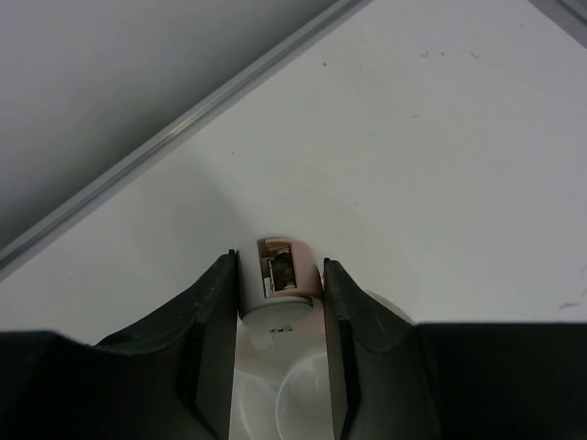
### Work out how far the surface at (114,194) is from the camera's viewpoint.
Estimated at 377 mm.

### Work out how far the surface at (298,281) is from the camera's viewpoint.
Estimated at 130 mm.

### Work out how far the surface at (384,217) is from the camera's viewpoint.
Estimated at 358 mm.

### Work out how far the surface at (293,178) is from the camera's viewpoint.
Estimated at 372 mm.

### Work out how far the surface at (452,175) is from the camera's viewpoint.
Estimated at 366 mm.

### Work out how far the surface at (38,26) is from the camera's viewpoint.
Estimated at 316 mm.

